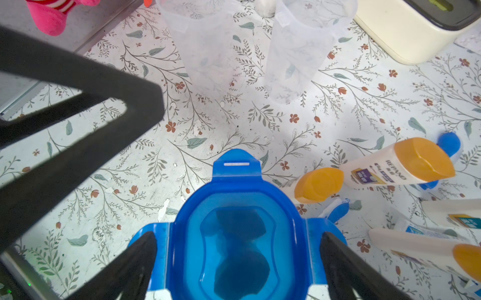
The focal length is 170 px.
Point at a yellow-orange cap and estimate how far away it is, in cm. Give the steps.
Position in the image: (321, 182)
Endpoints: (294, 191), (343, 180)
Apparent size = sqrt((343 - 294)^2 + (191 - 180)^2) = 50 px
Actual size: about 4.1 cm
Depth = focal length * actual size / apparent size = 170 * 4.1 / 50 = 13.9 cm
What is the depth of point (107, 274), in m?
0.065
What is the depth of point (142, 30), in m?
0.342
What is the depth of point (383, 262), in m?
0.229
